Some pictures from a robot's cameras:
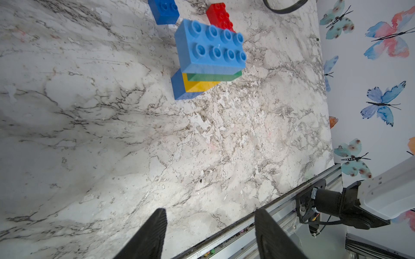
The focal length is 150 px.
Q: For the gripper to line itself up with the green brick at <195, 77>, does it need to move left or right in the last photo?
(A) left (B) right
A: A
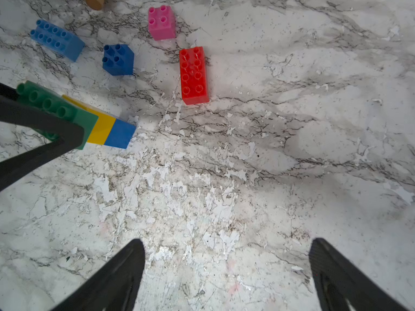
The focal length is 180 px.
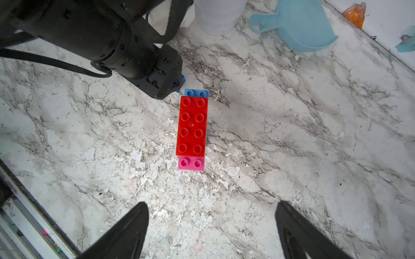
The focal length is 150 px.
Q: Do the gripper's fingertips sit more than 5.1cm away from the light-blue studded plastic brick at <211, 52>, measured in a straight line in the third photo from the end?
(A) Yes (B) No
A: A
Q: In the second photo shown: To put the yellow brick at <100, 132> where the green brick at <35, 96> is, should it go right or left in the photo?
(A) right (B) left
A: B
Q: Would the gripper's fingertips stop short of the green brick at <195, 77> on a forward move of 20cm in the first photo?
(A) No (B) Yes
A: A
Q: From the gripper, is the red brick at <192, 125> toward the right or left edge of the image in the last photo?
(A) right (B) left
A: B
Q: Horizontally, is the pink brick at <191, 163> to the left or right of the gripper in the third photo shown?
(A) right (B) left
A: B
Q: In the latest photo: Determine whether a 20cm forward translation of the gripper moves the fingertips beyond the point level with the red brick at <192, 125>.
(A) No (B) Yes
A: B
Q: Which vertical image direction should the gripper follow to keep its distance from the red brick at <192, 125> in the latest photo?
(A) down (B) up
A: A
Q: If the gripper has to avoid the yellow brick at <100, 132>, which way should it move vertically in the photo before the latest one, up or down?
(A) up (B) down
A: B
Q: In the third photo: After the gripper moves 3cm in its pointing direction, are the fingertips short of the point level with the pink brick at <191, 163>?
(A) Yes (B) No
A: A
